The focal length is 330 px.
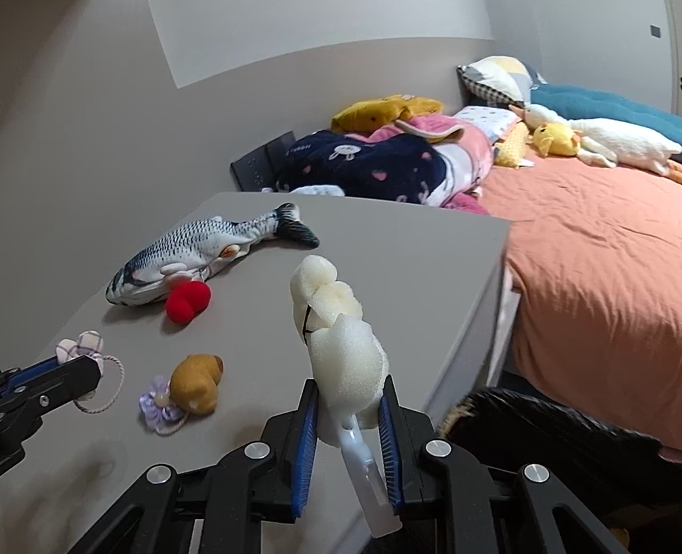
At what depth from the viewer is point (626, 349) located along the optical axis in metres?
0.49

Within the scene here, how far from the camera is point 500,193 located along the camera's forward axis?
0.86m

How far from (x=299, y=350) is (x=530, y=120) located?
4.948 feet

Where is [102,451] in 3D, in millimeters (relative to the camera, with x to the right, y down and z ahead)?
(-200, 138, 185)

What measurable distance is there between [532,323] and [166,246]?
702 millimetres

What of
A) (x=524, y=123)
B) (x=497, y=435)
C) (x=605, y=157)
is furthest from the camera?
(x=524, y=123)

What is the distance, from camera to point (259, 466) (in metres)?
0.07

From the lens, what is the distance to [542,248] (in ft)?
2.11

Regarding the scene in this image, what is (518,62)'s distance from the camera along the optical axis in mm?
1344

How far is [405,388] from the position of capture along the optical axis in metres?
0.18

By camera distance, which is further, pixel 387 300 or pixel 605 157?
pixel 605 157

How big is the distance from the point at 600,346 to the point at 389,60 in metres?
1.00

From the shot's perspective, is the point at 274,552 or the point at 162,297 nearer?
the point at 274,552

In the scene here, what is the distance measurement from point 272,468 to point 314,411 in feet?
0.09

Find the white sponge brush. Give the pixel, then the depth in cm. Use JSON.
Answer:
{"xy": [341, 354], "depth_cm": 10.4}

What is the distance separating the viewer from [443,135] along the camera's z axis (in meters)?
0.69

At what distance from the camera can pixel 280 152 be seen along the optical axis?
644 millimetres

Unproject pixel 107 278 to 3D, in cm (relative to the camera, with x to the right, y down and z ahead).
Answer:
(-37.5, -0.8, 42.5)
